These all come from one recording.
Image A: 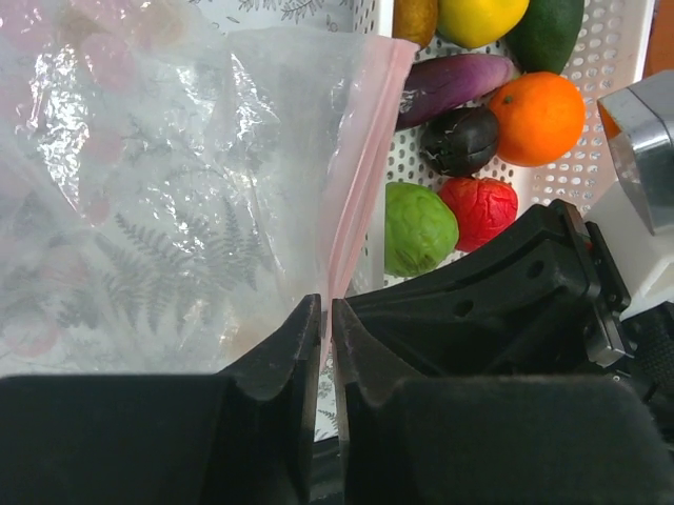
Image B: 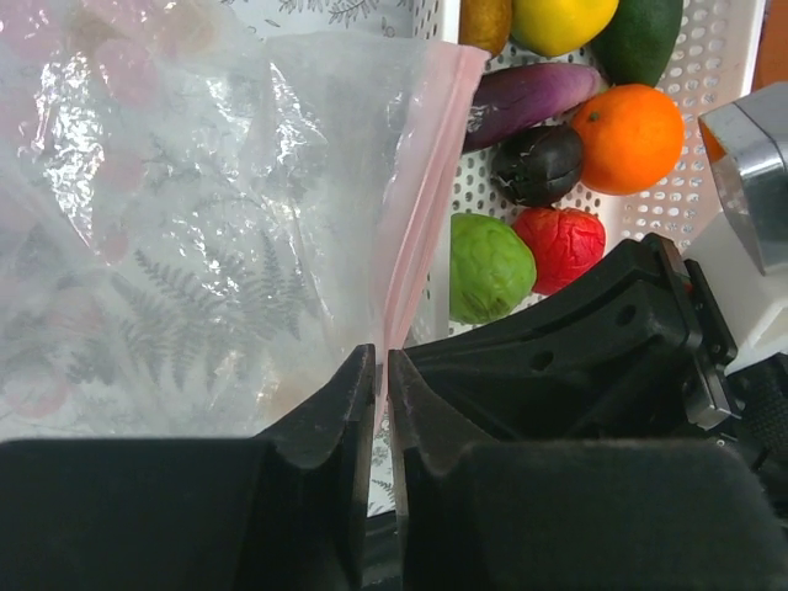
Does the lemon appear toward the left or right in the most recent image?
right
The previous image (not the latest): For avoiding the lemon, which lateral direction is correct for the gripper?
left
